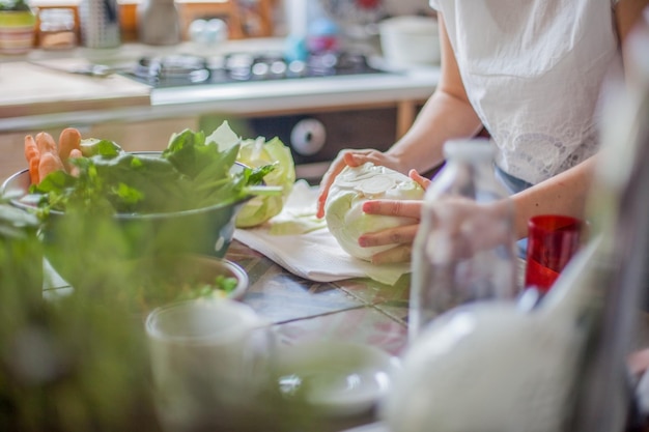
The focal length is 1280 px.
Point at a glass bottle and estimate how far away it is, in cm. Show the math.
Location: (462, 236)
Edges: (411, 340), (481, 139)
Span in the image = √((481 - 411)² + (340 - 139)²) = 213 px
Physical span ≈ 20.7 cm
Distance from the camera = focal length · physical span / span in the image = 1280 · 20.7 / 213 = 124.4 cm
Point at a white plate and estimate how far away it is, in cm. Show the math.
Location: (336, 375)
Edges: (279, 371), (391, 379)
Span in the image = √((391 - 279)² + (379 - 371)²) = 112 px
Physical span ≈ 11.0 cm
Distance from the camera = focal length · physical span / span in the image = 1280 · 11.0 / 112 = 125.7 cm
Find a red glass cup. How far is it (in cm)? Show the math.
Location: (549, 249)
Edges: (534, 287), (564, 216)
Span in the image = √((564 - 534)² + (287 - 216)²) = 77 px
Physical span ≈ 8.8 cm
Distance from the camera = focal length · physical span / span in the image = 1280 · 8.8 / 77 = 146.3 cm
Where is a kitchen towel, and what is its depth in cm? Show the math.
Location: (311, 245)
Edges: (238, 228), (394, 282)
Span in the image = √((394 - 238)² + (282 - 228)²) = 165 px
Physical span ≈ 21.7 cm
Distance from the camera = focal length · physical span / span in the image = 1280 · 21.7 / 165 = 168.3 cm
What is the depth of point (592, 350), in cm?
110.4
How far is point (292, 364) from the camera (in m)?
1.18
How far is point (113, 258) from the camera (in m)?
1.22
